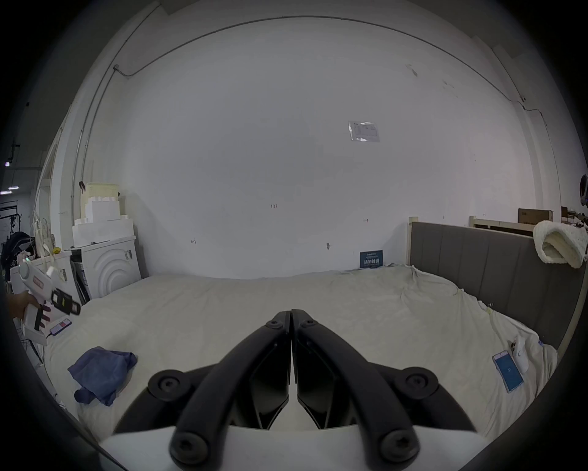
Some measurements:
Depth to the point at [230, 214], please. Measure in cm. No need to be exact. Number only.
115
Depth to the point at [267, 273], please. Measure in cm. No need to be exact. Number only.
118
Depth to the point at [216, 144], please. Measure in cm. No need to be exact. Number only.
109
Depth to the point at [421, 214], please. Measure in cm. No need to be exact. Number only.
109
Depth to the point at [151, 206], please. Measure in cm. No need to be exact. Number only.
116
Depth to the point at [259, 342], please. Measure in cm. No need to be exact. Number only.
7
